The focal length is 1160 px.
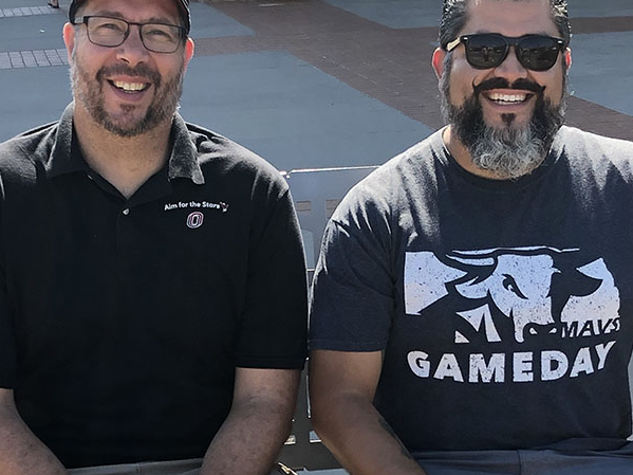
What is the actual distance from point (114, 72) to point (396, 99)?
21.9ft

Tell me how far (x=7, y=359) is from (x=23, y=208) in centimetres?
33

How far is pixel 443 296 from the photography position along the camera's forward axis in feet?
8.52

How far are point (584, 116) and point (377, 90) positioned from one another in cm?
191

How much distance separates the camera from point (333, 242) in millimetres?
2676

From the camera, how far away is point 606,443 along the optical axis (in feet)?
8.76

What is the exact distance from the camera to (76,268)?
2.58 meters

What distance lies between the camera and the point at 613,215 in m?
2.68

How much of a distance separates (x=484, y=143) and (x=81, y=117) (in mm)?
943

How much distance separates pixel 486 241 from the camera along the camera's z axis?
2.64m

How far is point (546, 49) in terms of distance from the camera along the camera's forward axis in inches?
107

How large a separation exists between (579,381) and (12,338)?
50.2 inches

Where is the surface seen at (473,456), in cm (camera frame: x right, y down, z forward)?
(36, 49, 263)

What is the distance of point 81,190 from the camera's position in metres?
2.63

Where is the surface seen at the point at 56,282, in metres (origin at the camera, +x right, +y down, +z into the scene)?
(-0.58, 0.10, 2.58)

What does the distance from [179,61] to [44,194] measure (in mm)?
450

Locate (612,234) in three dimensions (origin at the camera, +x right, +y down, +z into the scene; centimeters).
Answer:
(68, -1, 266)

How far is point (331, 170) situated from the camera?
3.07 m

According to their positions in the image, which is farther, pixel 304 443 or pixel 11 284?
pixel 304 443
